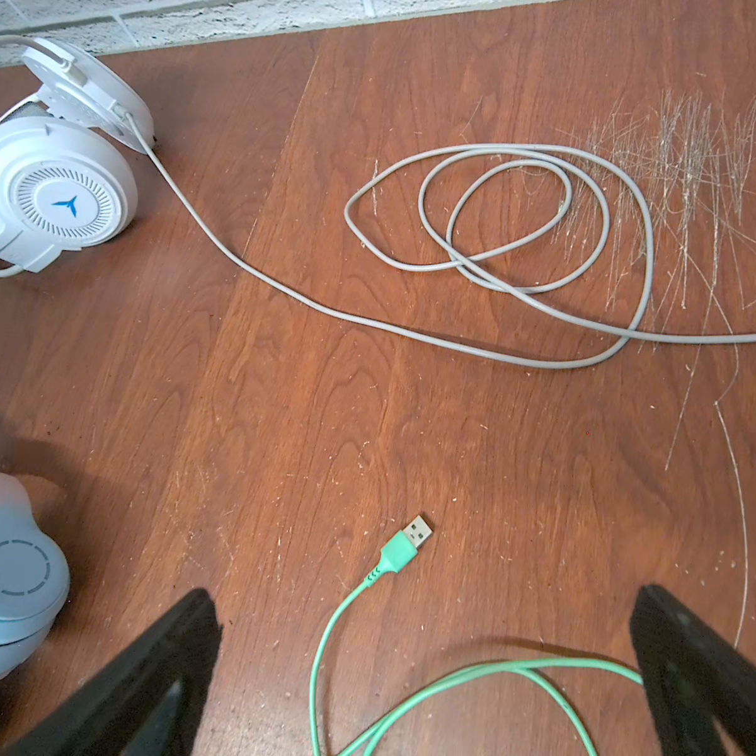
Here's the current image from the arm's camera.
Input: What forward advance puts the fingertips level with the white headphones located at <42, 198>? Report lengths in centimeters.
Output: Roughly 28.8 cm ahead of the tips.
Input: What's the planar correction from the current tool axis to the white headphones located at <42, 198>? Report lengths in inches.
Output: Move the gripper 11.3 in left and 2.0 in up.
